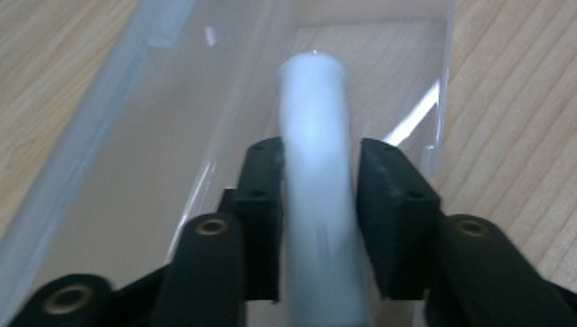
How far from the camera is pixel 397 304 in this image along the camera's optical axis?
4.09 inches

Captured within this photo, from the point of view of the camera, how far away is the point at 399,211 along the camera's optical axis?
72 millimetres

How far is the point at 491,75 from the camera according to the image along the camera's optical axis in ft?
0.43

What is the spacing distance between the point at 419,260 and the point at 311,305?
0.02 meters

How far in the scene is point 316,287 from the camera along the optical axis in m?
0.08

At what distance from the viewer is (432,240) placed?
0.238ft

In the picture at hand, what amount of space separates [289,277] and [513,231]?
0.07 meters

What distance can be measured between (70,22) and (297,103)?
0.753 feet

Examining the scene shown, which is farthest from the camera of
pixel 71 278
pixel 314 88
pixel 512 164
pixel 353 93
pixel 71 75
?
pixel 71 75

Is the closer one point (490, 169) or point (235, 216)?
point (235, 216)

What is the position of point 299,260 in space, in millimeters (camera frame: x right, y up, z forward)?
(2, -21, 80)

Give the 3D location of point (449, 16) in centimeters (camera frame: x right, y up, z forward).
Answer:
(6.6, 6.1, 14.9)

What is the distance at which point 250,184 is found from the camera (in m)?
0.08

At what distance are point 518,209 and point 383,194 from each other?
0.06 meters

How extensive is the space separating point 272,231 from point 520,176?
0.09 m

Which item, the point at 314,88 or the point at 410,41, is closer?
the point at 314,88

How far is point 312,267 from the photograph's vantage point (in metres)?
0.08

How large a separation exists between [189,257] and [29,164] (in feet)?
0.58

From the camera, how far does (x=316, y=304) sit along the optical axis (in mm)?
77

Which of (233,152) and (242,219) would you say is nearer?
(242,219)

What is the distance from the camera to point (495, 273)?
0.06 metres

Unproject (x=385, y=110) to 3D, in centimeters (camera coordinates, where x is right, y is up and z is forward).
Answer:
(3.7, 2.0, 13.8)

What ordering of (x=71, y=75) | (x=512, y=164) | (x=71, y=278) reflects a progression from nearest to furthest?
(x=71, y=278) < (x=512, y=164) < (x=71, y=75)
